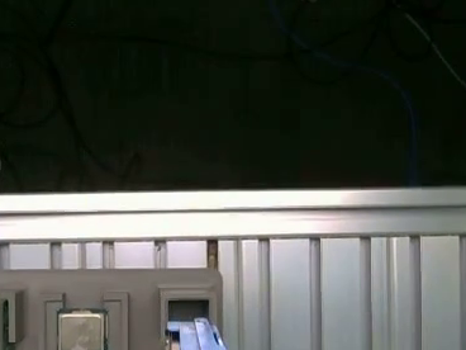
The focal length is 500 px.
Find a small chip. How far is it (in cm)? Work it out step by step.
Pixel: (81, 326)
Endpoints: (58, 334), (105, 334)
Apparent size = 105 - 58 = 47 px
Actual size ≈ 3.4 cm
Distance from the camera = focal length × actual size / apparent size = 500 × 3.4 / 47 = 36.2 cm
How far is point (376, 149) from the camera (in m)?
1.229
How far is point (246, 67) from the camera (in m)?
1.214
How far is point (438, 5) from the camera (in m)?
1.226
